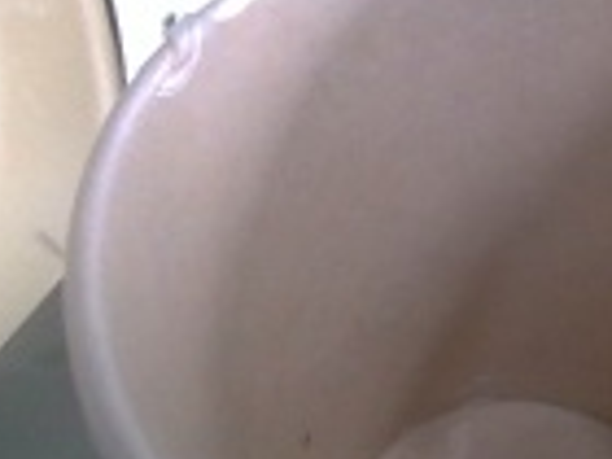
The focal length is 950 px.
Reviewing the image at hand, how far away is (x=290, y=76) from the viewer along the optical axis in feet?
0.29

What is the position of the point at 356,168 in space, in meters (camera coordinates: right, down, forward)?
(0.006, -0.006, 0.100)

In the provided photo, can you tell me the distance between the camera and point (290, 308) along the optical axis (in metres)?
0.10

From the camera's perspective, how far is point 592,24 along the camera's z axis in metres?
0.09

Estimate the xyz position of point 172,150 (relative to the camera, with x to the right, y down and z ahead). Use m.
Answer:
(-0.011, -0.007, 0.081)

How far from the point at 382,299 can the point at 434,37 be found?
0.04m

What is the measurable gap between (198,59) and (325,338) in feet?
0.15

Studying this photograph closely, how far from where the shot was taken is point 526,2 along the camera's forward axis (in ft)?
0.30

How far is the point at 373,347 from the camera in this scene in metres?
0.12

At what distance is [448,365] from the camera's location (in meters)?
0.14

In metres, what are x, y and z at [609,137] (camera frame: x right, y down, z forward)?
(0.034, -0.010, 0.103)

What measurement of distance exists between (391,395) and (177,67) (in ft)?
0.23

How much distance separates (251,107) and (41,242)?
101mm

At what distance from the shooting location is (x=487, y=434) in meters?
0.14

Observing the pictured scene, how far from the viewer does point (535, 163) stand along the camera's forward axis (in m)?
0.11

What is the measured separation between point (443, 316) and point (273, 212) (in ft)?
0.15

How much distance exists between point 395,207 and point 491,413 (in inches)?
2.07

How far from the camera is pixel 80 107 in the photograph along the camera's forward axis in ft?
0.58
